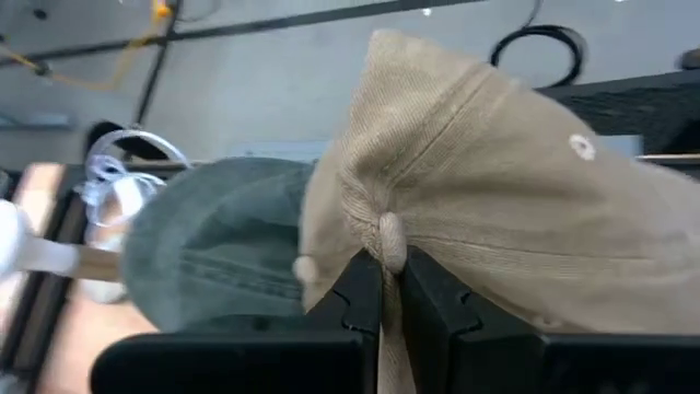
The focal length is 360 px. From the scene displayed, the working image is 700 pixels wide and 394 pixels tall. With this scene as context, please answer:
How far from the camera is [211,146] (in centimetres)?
169.1

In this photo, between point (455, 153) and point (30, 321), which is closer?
point (455, 153)

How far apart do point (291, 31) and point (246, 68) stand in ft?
0.969

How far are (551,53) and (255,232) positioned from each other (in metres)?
1.392

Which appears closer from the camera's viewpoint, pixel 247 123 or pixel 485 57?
pixel 485 57

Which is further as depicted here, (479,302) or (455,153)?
(455,153)

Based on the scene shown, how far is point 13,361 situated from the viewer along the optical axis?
48.1 cm

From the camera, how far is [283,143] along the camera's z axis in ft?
5.115

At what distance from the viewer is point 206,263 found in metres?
0.204

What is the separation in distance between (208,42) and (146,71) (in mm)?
433

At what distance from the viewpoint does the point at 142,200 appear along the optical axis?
49.1 cm

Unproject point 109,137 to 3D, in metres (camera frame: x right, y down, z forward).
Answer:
(-0.359, -0.094, 0.520)

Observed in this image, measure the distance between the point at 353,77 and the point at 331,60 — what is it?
0.159 metres

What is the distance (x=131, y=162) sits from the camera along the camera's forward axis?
522 millimetres

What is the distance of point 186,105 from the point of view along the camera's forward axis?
183.2cm

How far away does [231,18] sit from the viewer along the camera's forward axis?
6.440 feet

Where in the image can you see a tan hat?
[493, 187]

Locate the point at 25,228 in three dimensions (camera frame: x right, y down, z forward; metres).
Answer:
(-0.330, 0.028, 0.353)
